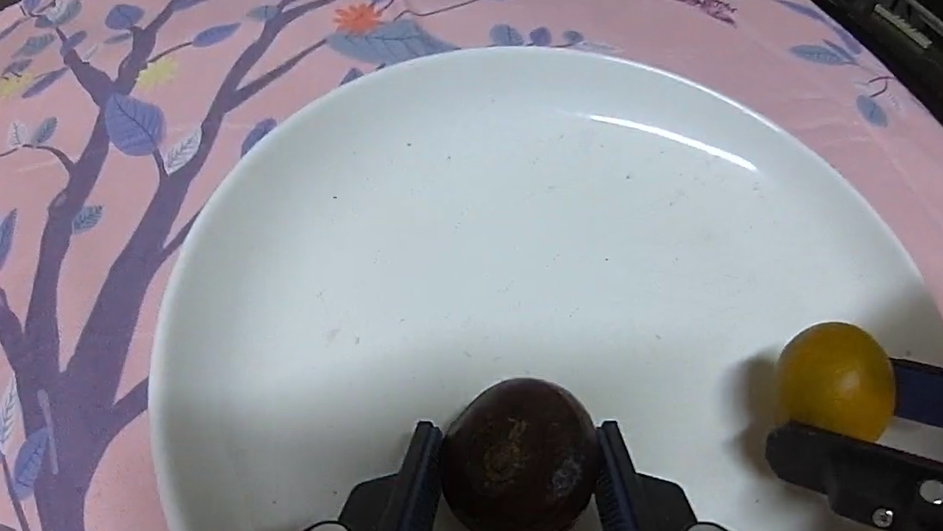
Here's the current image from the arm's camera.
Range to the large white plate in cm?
17.9 cm

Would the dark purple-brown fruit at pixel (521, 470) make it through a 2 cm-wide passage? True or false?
False

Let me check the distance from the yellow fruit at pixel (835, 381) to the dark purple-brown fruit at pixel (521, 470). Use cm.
8.4 cm

